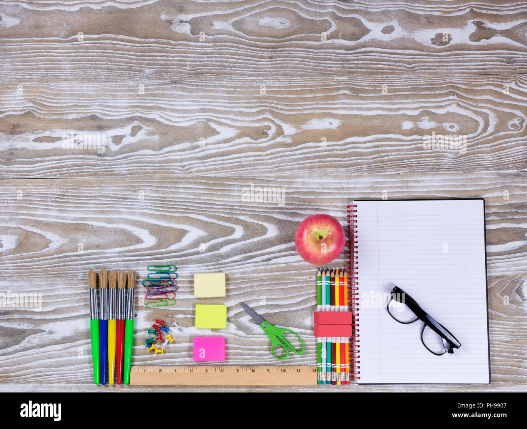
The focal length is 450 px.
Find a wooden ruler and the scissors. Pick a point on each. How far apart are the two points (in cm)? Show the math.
Wooden ruler: at (223, 374), depth ≈ 74.7 cm
Scissors: at (274, 334), depth ≈ 74.8 cm
Difference in the image plane ≈ 10.8 cm
Depth difference = 74.8 - 74.7 = 0.1 cm
Distance = √(difference in the image plane² + depth difference²) = √(10.8² + 0.1²) = 10.8 cm
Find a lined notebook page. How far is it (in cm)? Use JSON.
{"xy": [430, 280], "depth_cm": 75.0}
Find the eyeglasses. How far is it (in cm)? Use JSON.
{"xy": [426, 323], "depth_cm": 72.9}
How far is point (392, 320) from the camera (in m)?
0.746
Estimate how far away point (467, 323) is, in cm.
74.5
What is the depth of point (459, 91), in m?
0.769
